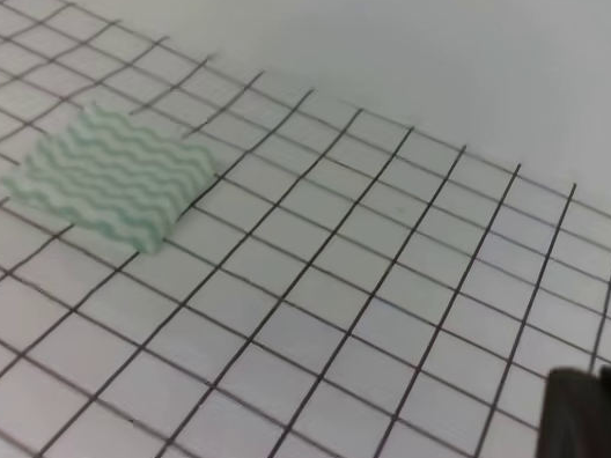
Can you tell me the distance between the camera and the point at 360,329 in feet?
1.445

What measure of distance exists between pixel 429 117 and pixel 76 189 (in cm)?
30.0

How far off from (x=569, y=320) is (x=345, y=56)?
0.283 m

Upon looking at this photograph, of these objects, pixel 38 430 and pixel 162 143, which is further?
pixel 162 143

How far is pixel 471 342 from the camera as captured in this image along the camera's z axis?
1.481 feet

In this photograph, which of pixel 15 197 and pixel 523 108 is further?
pixel 523 108

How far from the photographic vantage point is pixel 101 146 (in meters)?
0.515

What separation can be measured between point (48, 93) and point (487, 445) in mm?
411

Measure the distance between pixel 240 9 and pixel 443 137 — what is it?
209mm

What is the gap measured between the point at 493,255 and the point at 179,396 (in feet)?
0.850

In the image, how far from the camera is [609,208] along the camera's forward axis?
1.920 feet

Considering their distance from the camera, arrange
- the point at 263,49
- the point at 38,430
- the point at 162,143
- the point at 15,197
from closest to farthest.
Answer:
the point at 38,430 → the point at 15,197 → the point at 162,143 → the point at 263,49

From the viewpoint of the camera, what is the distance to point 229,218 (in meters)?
0.490

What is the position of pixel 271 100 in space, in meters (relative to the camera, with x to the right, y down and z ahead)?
(-0.029, -0.111, 0.607)

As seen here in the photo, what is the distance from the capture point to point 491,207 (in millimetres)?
559

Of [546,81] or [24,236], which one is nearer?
[24,236]

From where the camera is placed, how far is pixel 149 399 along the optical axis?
14.67 inches

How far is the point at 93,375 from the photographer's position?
1.236 ft

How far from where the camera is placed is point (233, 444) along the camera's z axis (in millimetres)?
364

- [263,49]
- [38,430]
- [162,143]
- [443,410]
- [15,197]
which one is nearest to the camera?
[38,430]

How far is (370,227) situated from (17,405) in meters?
0.264

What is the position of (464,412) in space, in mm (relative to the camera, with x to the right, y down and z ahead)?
(93, 107, 410)

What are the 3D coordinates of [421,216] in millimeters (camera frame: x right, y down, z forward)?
(88, -9, 535)
